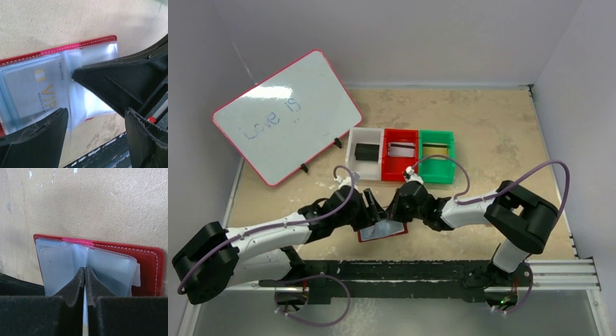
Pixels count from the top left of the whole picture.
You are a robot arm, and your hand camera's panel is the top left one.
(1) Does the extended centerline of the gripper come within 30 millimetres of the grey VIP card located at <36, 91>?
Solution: no
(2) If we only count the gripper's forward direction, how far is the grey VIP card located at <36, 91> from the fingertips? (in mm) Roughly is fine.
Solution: ~12 millimetres
